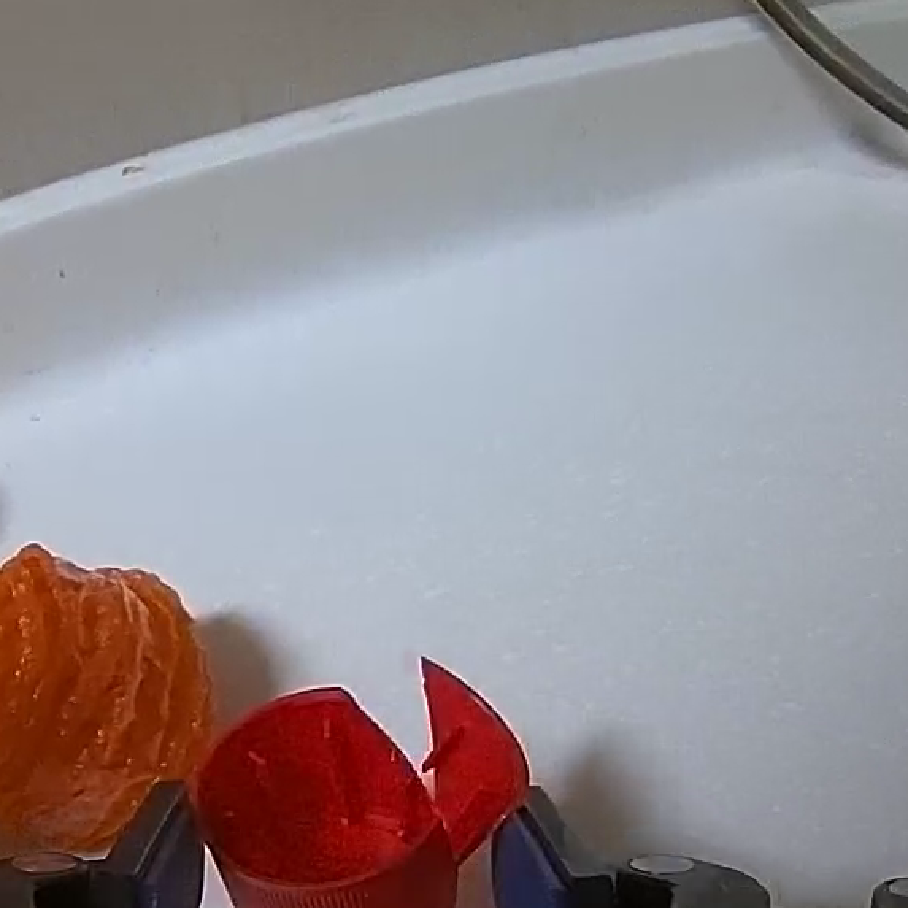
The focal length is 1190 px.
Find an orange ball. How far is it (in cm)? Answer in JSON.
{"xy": [46, 688], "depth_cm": 18.3}
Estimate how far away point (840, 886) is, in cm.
17.1
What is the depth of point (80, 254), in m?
0.333
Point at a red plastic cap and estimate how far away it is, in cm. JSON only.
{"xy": [337, 853], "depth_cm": 14.4}
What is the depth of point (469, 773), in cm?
14.0
